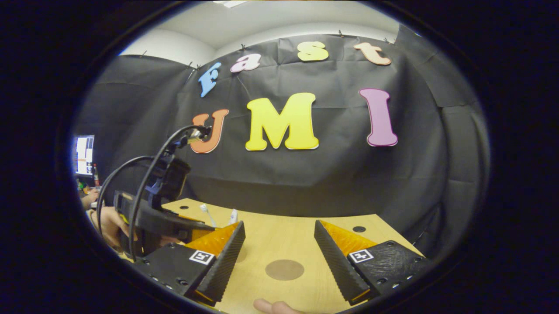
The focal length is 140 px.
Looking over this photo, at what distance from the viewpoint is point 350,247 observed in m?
0.078

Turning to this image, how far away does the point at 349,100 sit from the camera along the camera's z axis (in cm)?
52.2

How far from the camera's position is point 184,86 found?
0.901 meters

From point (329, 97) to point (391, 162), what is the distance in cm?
43.2

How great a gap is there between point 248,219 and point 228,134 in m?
0.505

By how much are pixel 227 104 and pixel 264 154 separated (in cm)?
44.8

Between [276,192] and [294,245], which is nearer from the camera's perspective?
[294,245]

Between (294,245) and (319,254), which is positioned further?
(294,245)

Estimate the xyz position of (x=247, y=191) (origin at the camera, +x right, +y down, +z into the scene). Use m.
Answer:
(-0.162, 0.170, 0.650)

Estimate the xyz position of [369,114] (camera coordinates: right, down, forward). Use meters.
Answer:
(0.377, -0.227, 0.476)

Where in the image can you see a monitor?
(83, 155)

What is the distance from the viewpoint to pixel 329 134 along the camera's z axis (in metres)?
0.551

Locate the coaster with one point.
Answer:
[284, 269]

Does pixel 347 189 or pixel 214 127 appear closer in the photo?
pixel 347 189

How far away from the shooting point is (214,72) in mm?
812

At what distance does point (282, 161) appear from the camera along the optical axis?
611mm

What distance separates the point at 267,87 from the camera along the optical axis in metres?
0.660

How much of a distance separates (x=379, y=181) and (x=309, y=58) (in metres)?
0.851

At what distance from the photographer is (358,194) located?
51.7 centimetres
